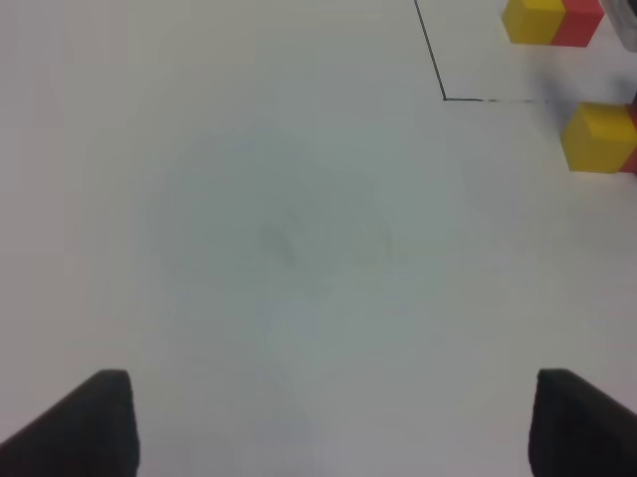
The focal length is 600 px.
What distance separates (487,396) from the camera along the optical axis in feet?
1.129

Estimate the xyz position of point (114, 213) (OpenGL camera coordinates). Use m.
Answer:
(-0.133, 0.015, -0.400)

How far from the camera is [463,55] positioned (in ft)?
1.692

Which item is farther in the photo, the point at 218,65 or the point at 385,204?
the point at 218,65

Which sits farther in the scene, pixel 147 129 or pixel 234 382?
pixel 147 129

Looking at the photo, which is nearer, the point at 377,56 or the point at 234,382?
the point at 234,382

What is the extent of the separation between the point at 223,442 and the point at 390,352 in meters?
0.107

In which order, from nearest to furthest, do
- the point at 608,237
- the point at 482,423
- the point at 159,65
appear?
the point at 482,423 → the point at 608,237 → the point at 159,65

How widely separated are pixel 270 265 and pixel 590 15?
0.351 meters

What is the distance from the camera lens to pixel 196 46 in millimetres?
501

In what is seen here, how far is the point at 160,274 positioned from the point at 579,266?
0.270 m

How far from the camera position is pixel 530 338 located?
14.46 inches

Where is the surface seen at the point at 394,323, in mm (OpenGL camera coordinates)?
(47, -53, -366)

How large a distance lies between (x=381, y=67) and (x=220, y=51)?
0.133 meters

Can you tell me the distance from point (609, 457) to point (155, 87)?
441mm

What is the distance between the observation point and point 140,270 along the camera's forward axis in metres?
0.376

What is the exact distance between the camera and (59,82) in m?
0.466

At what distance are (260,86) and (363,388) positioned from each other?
255mm

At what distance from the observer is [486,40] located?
1.737 feet

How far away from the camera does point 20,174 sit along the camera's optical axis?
0.414m

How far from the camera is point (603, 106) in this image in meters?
0.441

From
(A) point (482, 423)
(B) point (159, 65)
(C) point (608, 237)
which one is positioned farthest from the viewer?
(B) point (159, 65)

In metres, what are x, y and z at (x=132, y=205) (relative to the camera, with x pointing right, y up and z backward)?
(-0.123, 0.020, -0.405)
